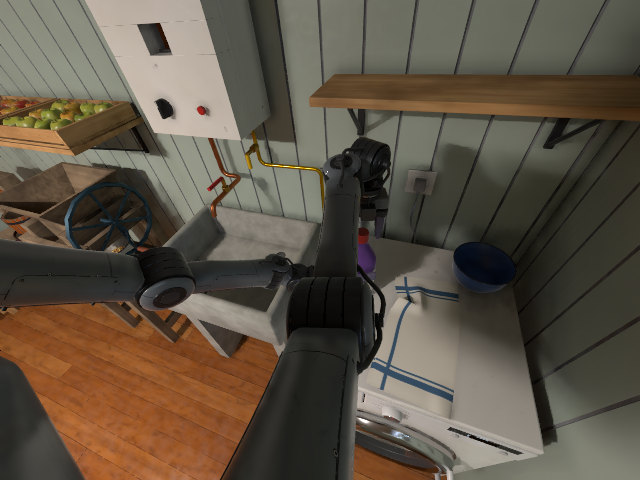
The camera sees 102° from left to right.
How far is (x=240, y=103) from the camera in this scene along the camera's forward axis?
69.4cm

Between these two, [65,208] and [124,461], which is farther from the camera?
[124,461]

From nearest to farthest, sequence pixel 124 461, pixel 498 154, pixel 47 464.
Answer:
pixel 47 464 < pixel 498 154 < pixel 124 461

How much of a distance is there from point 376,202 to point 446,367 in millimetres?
470

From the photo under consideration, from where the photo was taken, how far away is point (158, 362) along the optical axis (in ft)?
5.208

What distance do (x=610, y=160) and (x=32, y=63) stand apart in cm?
194.8

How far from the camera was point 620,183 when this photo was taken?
551 millimetres

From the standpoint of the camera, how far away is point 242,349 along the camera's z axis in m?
1.607

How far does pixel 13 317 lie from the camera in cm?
189.9

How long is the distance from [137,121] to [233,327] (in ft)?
2.927

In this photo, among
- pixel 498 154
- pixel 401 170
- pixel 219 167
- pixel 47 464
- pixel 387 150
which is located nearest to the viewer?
pixel 47 464

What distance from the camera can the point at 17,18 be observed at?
91.4 cm

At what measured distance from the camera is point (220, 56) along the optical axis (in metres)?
0.598

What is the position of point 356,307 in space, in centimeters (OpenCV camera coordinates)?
(3.6, 6.7, 25.6)

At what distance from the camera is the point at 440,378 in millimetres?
651

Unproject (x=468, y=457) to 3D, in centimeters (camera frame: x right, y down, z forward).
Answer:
(43.9, 64.3, 76.4)

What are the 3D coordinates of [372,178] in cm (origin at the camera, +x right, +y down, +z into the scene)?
(10.0, -11.7, 49.2)

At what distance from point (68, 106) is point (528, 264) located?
69.84 inches

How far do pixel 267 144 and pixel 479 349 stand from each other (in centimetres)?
92.2

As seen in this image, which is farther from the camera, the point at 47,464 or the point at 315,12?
the point at 315,12

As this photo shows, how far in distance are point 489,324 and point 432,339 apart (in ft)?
0.582

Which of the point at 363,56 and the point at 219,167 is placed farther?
the point at 219,167

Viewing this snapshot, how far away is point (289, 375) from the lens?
179 mm
